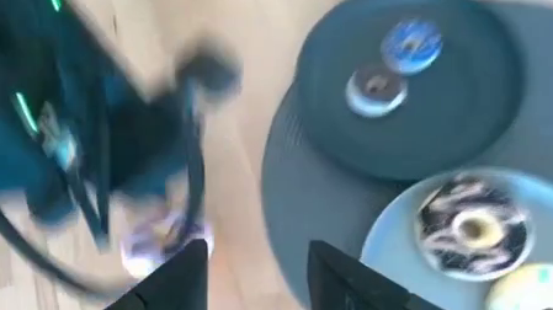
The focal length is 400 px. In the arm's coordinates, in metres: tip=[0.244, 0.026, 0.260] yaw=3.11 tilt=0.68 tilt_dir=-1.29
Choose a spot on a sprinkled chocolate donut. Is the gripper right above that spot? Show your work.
Sprinkled chocolate donut: pixel (471, 229)
Spot straight below the gripper: (305, 300)
Offset right in the picture ≈ 0.136 m
Offset up in the picture ≈ 0.054 m
Picture right, in the arm's axes = (cos(yaw), sin(yaw)) = (cos(3.11), sin(3.11)) = (-1.000, 0.032)
Picture up, in the arm's axes = (-sin(yaw), cos(yaw)) = (-0.032, -1.000)
Move = offset right · picture right + offset up · picture up = 0.136 · (-1.000, 0.032) + 0.054 · (-0.032, -1.000) = (-0.138, -0.050) m
Goal = tip + move = (0.244, 0.026) + (-0.138, -0.050) = (0.106, -0.024) m
Length of the move = √((-0.138)² + (-0.050)²) = 0.147 m
Lined up (within 0.02 m)? 0.147 ≥ 0.02, so no
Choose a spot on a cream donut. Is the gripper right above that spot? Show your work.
Cream donut: pixel (544, 303)
Spot straight below the gripper: (305, 300)
Offset right in the picture ≈ 0.175 m
Offset up in the picture ≈ -0.004 m
Picture right, in the arm's axes = (cos(yaw), sin(yaw)) = (cos(3.11), sin(3.11)) = (-1.000, 0.032)
Picture up, in the arm's axes = (-sin(yaw), cos(yaw)) = (-0.032, -1.000)
Move = offset right · picture right + offset up · picture up = 0.175 · (-1.000, 0.032) + (-0.004) · (-0.032, -1.000) = (-0.175, 0.010) m
Goal = tip + move = (0.244, 0.026) + (-0.175, 0.010) = (0.069, 0.036) m
Length of the move = √((-0.175)² + 0.010²) = 0.175 m
Lined up (within 0.02 m)? 0.175 ≥ 0.02, so no
